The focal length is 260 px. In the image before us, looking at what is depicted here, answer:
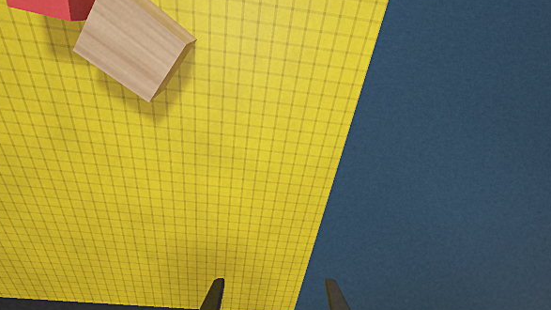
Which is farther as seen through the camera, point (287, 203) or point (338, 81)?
point (287, 203)

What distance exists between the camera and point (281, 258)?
0.329 metres

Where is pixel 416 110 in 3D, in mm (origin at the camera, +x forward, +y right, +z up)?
(1094, 584, 182)

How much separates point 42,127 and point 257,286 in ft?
0.986

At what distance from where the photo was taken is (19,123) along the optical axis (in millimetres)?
233

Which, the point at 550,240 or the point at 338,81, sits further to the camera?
the point at 550,240

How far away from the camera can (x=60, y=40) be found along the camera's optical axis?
201mm

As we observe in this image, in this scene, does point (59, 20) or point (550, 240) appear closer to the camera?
point (59, 20)

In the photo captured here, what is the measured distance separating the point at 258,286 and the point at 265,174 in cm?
18.2

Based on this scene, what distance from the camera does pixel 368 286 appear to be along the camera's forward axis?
1.669 m

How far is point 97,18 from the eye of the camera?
0.546 ft

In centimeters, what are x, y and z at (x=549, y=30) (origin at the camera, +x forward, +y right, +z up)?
(96.0, 98.3, 44.3)

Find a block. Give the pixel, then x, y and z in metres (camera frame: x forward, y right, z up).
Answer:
[133,41], at (0.174, -0.093, 0.075)

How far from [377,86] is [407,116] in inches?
7.63

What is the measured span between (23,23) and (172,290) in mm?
330

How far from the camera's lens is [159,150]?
250 millimetres

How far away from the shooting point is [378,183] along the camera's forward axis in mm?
1272

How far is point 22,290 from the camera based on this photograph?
34.8 centimetres
